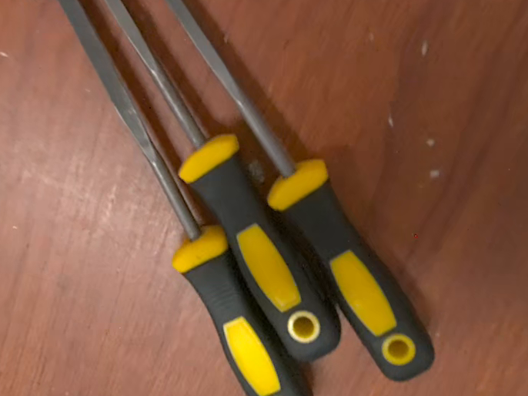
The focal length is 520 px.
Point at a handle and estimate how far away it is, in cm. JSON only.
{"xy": [376, 305], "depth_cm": 13.2}
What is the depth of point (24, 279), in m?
0.160
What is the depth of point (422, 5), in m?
0.128
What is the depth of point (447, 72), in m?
0.131
